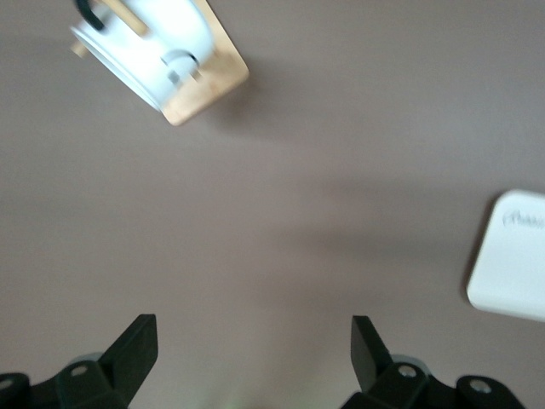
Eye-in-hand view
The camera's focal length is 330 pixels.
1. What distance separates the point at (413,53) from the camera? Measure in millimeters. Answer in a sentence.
The depth is 539 millimetres.
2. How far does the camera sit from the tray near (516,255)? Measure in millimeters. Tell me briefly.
Maybe 598 millimetres.
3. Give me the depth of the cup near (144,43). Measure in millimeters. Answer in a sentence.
It's about 268 millimetres away.
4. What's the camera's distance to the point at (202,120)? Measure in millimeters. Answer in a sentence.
The depth is 568 millimetres.
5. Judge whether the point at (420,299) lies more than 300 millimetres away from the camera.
yes
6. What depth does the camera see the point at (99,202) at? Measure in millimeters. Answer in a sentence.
Its depth is about 600 millimetres.
